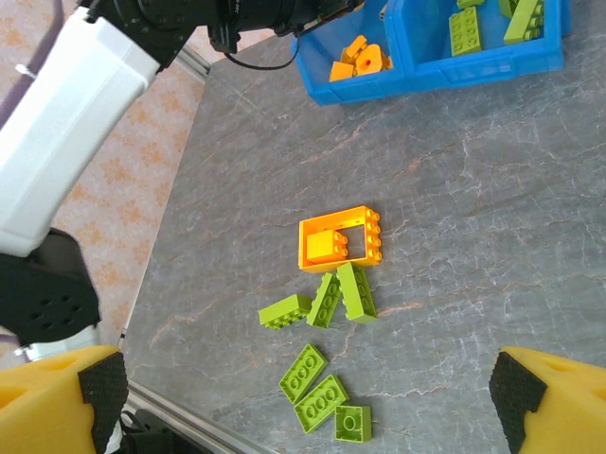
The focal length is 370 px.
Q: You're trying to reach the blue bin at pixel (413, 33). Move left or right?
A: right
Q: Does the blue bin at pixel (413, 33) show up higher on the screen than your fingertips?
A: yes
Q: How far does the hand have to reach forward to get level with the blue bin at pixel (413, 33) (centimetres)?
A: 40.0 centimetres
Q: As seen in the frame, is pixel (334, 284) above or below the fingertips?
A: above
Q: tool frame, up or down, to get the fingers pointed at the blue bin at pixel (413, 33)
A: up
